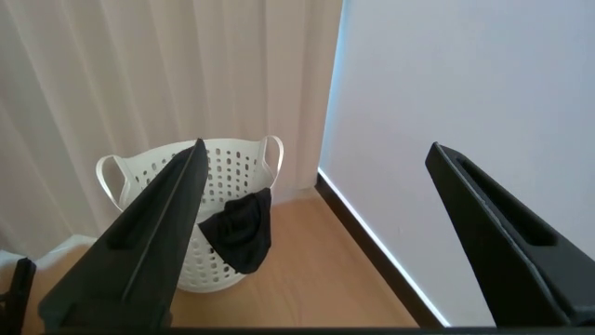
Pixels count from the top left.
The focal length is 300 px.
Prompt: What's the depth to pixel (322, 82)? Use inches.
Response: 39 in

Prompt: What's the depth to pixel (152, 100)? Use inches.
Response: 33 in

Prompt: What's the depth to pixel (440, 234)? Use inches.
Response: 29 in

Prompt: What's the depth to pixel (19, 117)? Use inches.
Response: 29 in

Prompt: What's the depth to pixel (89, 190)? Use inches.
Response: 35 in

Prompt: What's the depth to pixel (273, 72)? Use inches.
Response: 36 in

